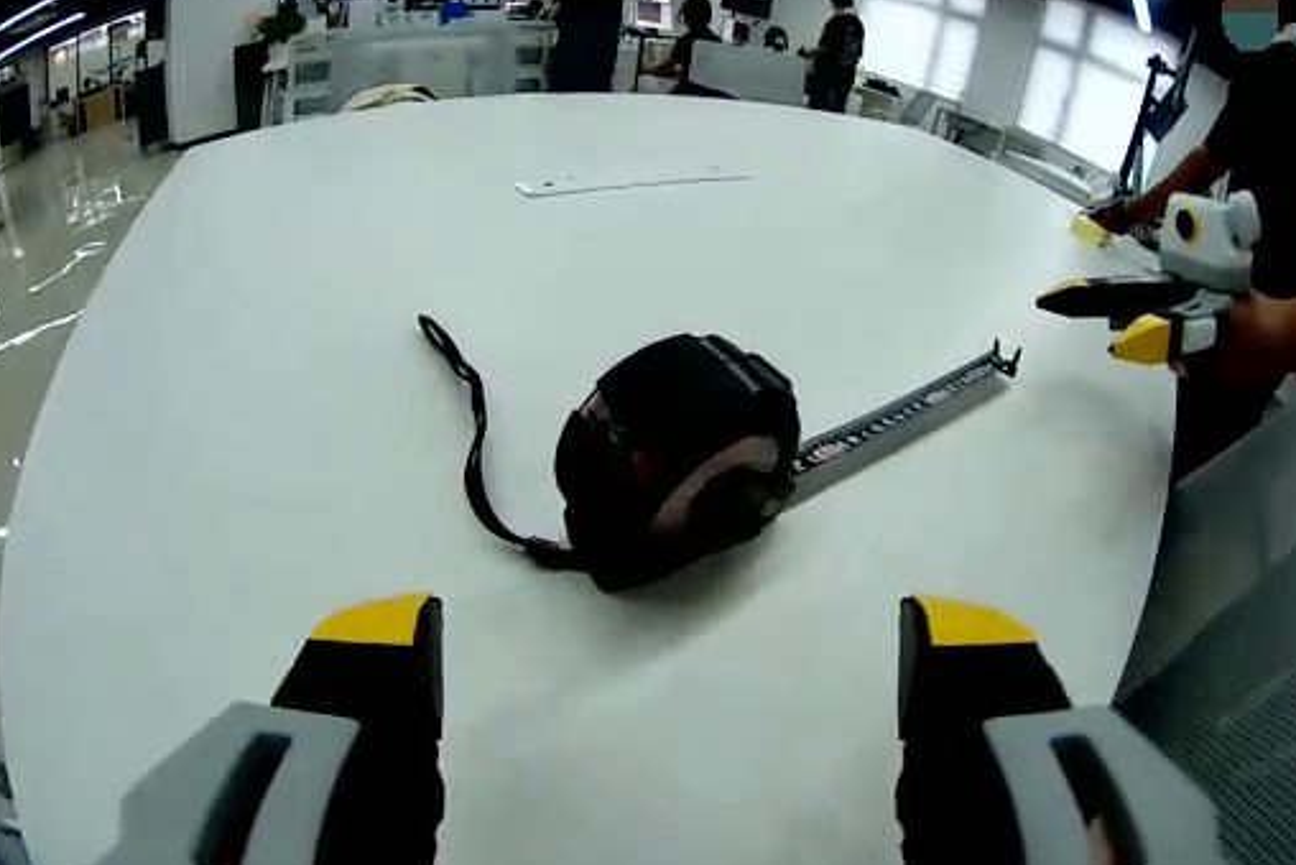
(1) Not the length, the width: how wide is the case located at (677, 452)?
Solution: 8.4 cm
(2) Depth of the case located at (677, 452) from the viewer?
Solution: 15.2 cm
